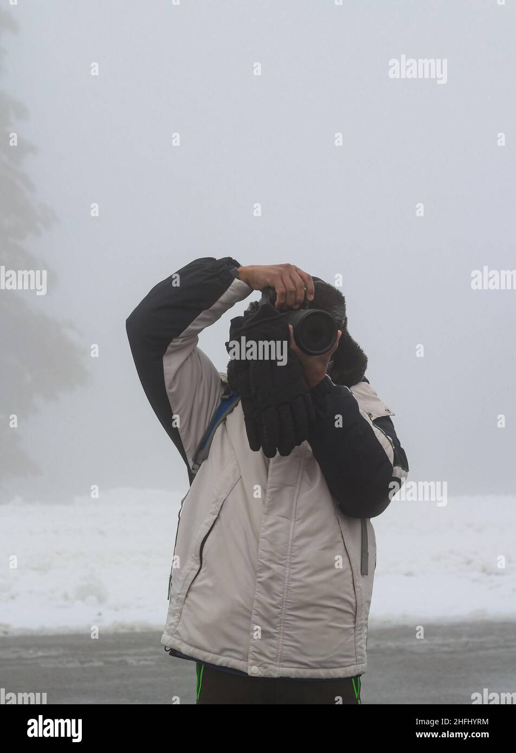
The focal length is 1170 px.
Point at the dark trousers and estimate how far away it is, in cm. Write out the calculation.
Pixel: (271, 689)
Edge pixels: (197, 686), (359, 692)
Size in the image = sqrt((359 - 197)^2 + (692 - 686)^2) = 162 px
Actual size: about 31.7 cm
Distance from the camera = focal length * actual size / size in the image = 1170 * 31.7 / 162 = 228.9 cm
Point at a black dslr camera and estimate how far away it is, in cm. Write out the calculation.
Pixel: (307, 325)
Edge pixels: (264, 289), (333, 345)
Size in the image = sqrt((333 - 264)^2 + (345 - 289)^2) = 89 px
Actual size: about 18.2 cm
Distance from the camera = focal length * actual size / size in the image = 1170 * 18.2 / 89 = 239.3 cm
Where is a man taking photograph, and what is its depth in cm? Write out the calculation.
Pixel: (268, 486)
Edge pixels: (235, 260), (292, 702)
Size in the image = sqrt((292 - 235)^2 + (702 - 260)^2) = 446 px
Actual size: about 89.9 cm
Distance from the camera = focal length * actual size / size in the image = 1170 * 89.9 / 446 = 235.8 cm
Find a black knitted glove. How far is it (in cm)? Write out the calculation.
Pixel: (272, 386)
Edge pixels: (260, 306), (284, 454)
Size in the image = sqrt((284 - 260)^2 + (454 - 306)^2) = 150 px
Actual size: about 30.1 cm
Distance from the camera = focal length * actual size / size in the image = 1170 * 30.1 / 150 = 234.8 cm
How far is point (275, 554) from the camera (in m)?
2.309
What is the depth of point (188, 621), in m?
2.309
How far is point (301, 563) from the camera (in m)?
2.318
